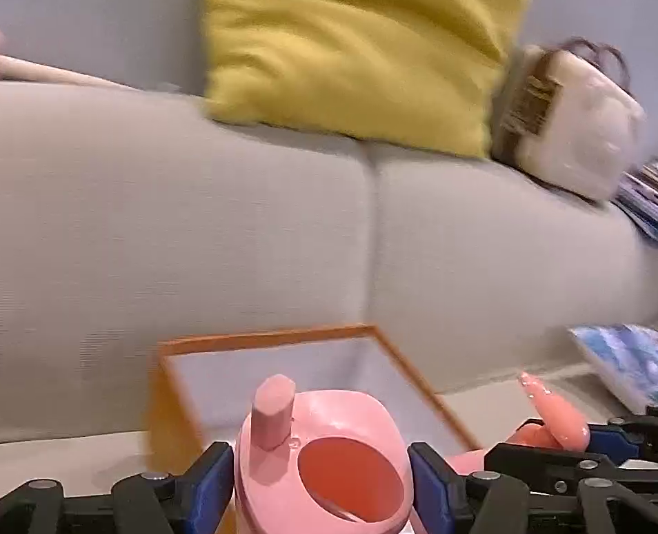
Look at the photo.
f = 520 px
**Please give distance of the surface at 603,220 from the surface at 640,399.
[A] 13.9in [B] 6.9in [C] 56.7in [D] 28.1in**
[A] 13.9in

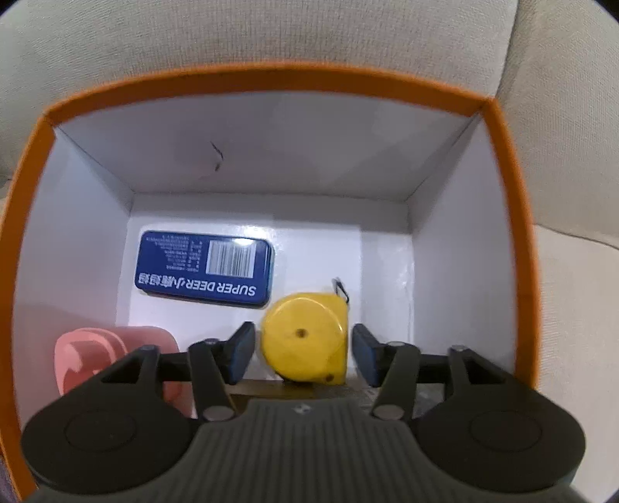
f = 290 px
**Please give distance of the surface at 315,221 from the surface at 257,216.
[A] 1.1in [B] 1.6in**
[B] 1.6in

